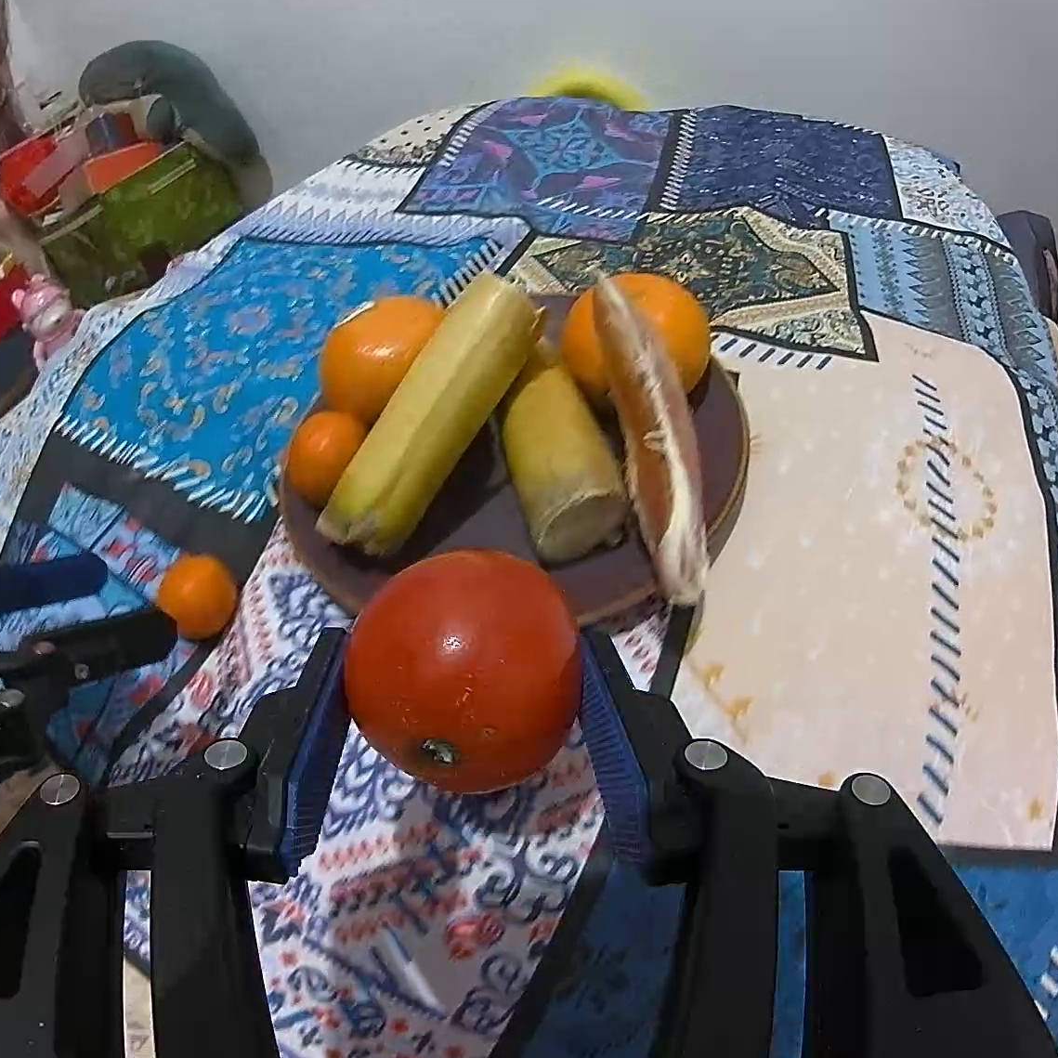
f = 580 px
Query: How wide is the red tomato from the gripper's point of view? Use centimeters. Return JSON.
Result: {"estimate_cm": 4.4}
